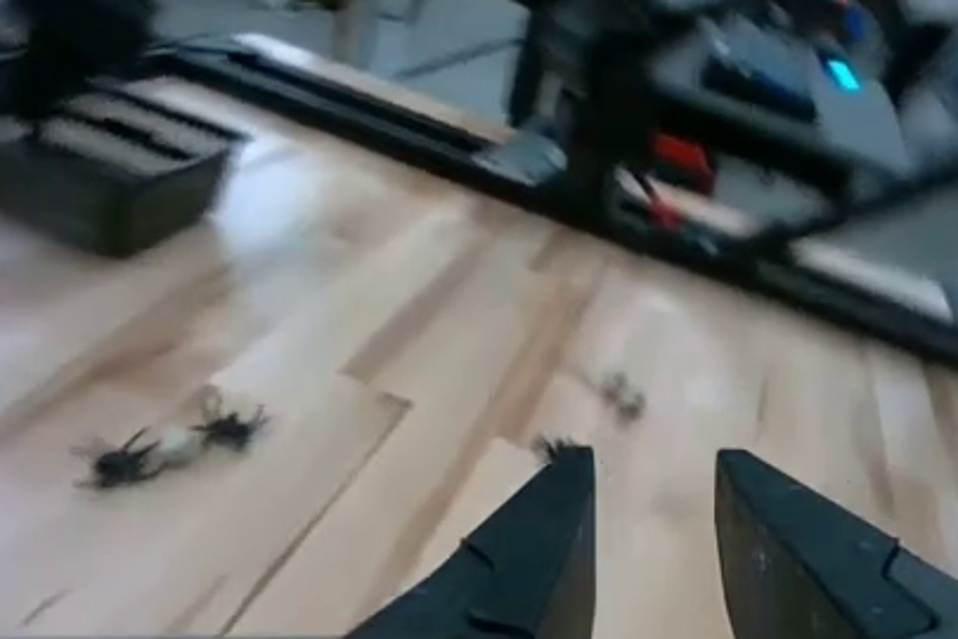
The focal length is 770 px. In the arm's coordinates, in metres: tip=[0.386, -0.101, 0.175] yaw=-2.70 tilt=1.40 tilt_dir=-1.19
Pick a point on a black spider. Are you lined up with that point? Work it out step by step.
Black spider: pixel (121, 467)
Spot straight below the gripper: below the picture
Error right in the picture ≈ -0.140 m
Error up in the picture ≈ 0.151 m
Picture right, in the arm's axes = (cos(yaw), sin(yaw)) = (cos(-2.70), sin(-2.70)) = (-0.904, -0.427)
Picture up, in the arm's axes = (-sin(yaw), cos(yaw)) = (0.427, -0.904)
Move = error right × picture right + error up × picture up = -0.140 × (-0.904, -0.427) + 0.151 × (0.427, -0.904) = (0.191, -0.077) m
Goal = tip + move = (0.386, -0.101) + (0.191, -0.077) = (0.577, -0.178) m
Length of the move = √(0.191² + (-0.077)²) = 0.206 m
Lined up (within 0.02 m)? 0.206 ≥ 0.02, so no
